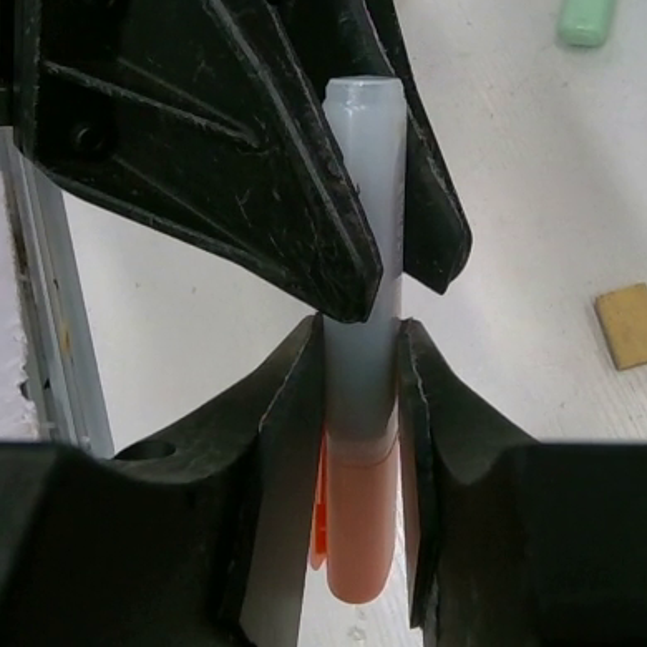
**Fingertip proximity: the green pen located at <584, 20> or the tan eraser located at <636, 339>?**
tan eraser

